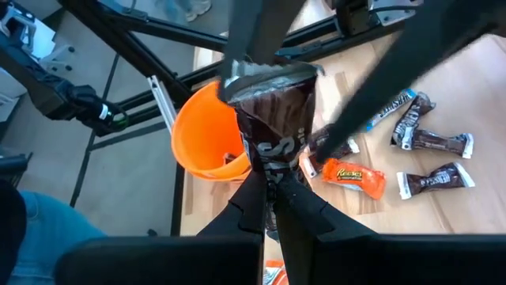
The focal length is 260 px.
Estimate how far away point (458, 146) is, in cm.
30.4
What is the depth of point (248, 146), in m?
0.09
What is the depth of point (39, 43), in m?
3.37
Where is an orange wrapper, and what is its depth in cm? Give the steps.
Pixel: (346, 174)
Endpoints: (350, 188), (358, 165)
Apparent size = √((358 − 350)² + (188 − 165)²) = 24 px
Physical size ≈ 3.3 cm
Distance from the camera = focal length × physical size ÷ apparent size = 260 × 3.3 ÷ 24 = 35.8 cm
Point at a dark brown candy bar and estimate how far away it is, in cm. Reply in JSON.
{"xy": [451, 176], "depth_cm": 29.2}
